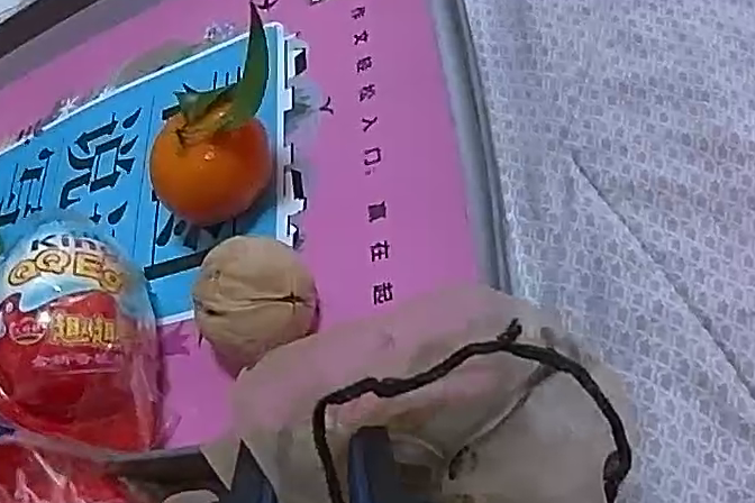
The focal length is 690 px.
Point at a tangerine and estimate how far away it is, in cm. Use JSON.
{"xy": [209, 168], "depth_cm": 19.7}
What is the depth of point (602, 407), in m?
0.114
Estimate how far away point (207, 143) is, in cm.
19.6
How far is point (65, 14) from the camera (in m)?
0.307
